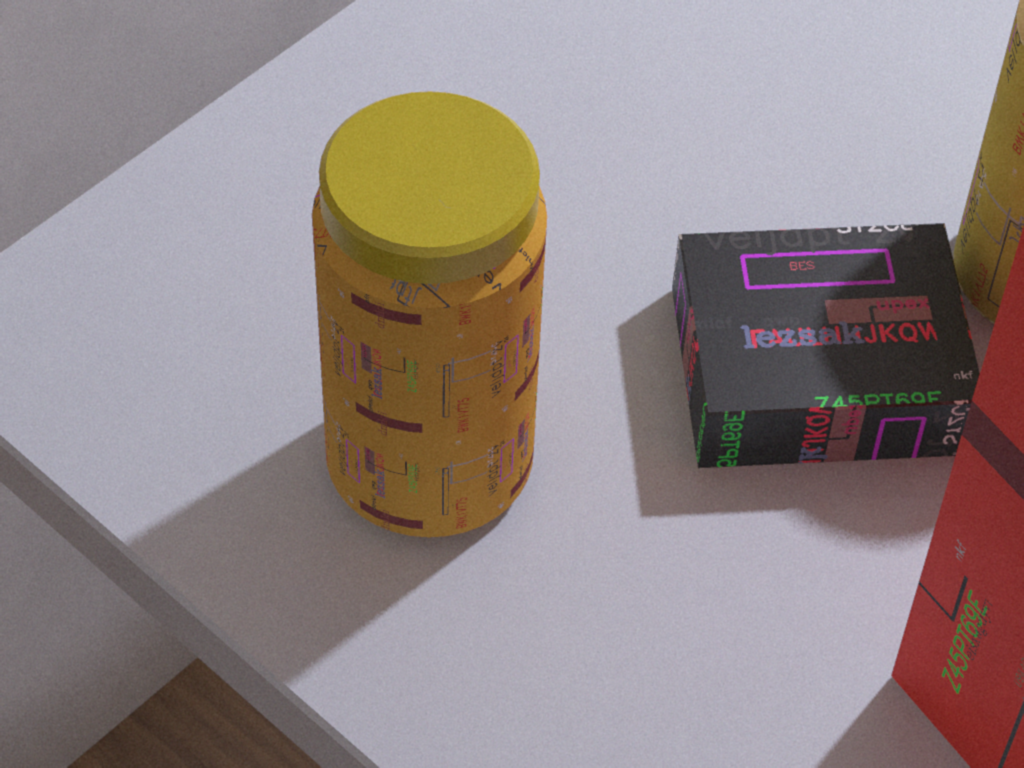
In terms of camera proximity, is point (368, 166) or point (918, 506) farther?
point (918, 506)

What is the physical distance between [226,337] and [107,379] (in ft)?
0.135

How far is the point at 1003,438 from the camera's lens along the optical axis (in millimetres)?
629

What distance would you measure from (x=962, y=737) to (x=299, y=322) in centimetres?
25.5

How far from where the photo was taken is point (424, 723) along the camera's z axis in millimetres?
734

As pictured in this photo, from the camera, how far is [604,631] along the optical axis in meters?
0.754

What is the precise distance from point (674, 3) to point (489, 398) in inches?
9.96

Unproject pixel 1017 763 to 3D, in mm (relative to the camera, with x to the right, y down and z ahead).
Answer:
(142, 107, 702)

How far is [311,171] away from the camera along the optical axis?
33.88 inches

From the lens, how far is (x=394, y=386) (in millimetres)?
705

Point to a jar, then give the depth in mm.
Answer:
(429, 310), 675 mm

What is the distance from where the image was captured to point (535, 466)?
78.9cm

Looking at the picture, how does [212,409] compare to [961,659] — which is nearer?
[961,659]

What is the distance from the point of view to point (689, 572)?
767 mm

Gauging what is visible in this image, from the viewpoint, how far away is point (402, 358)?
27.31 inches

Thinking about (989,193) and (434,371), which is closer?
(434,371)

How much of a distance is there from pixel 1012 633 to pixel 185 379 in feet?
0.932

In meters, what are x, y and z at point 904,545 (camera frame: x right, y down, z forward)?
(0.122, 0.050, 0.775)
